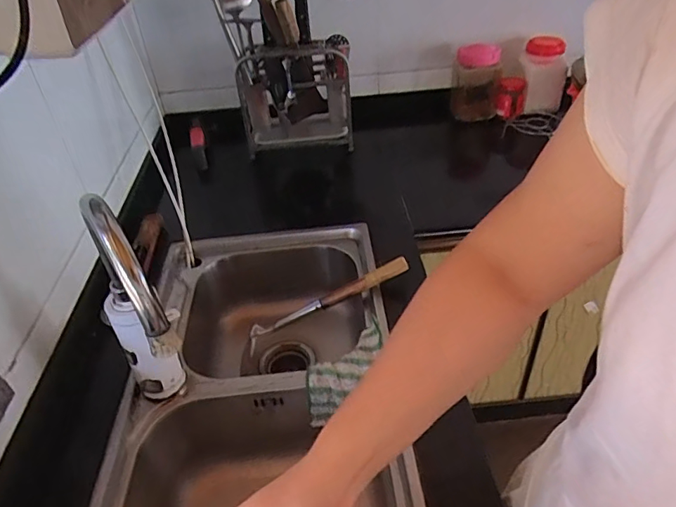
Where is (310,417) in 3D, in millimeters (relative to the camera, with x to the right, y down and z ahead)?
(-41, 250, 759)

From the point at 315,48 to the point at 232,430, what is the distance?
817 millimetres

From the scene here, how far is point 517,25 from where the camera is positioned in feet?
4.08

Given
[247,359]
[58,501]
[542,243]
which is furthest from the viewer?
[247,359]

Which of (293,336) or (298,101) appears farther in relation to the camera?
(298,101)

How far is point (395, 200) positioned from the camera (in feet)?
4.55

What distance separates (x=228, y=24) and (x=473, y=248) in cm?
82.8

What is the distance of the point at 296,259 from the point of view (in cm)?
99.2

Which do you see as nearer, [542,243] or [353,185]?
[542,243]

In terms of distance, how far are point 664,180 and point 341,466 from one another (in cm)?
27.9

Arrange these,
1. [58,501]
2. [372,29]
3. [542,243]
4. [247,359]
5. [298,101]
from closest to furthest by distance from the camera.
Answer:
[542,243]
[58,501]
[247,359]
[298,101]
[372,29]

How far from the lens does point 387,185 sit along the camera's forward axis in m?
1.38

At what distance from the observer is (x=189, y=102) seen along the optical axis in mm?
1331

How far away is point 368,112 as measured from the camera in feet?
4.48

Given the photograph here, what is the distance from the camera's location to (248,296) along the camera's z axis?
3.323 feet

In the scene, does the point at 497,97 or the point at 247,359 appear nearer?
the point at 247,359

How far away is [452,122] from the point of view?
1.39 meters

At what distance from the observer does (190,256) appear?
38.81 inches

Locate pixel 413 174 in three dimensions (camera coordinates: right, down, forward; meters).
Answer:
(0.209, -0.219, 1.382)

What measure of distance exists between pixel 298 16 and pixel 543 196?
893 mm

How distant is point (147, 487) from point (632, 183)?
746 mm

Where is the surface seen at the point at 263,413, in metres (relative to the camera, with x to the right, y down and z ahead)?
(-0.112, 0.242, 0.756)

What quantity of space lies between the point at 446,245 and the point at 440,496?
0.47 m
